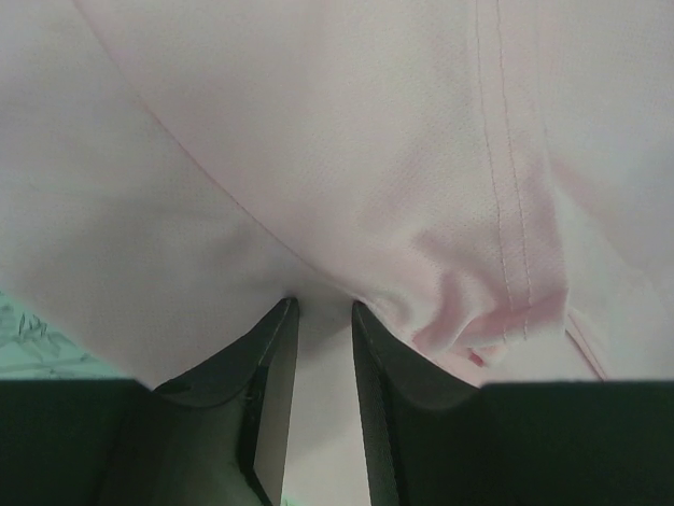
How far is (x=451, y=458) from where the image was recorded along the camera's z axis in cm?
4.3

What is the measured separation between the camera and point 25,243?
129 mm

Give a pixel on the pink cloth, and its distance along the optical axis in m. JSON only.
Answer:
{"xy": [366, 157], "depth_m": 0.137}

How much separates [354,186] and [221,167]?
4.3 cm

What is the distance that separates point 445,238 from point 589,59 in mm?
74

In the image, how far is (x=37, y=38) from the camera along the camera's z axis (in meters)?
0.112

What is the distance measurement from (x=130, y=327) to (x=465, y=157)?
130 millimetres

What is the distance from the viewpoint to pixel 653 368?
19.6 cm

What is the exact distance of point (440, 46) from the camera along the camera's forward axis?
0.424ft

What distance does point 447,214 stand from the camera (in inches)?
5.92

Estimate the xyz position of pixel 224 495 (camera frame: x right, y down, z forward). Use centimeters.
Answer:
(-1.7, 3.6, 6.2)

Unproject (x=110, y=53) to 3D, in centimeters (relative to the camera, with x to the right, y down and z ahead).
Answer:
(-6.4, -5.6, 11.6)

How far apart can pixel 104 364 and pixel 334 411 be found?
9.0cm

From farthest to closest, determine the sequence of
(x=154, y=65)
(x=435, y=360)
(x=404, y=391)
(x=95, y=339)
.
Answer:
(x=435, y=360) → (x=95, y=339) → (x=154, y=65) → (x=404, y=391)

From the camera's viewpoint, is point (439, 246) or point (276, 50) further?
point (439, 246)

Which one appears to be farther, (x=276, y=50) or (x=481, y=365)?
(x=481, y=365)

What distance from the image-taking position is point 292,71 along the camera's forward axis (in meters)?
0.124

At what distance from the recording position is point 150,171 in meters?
0.129
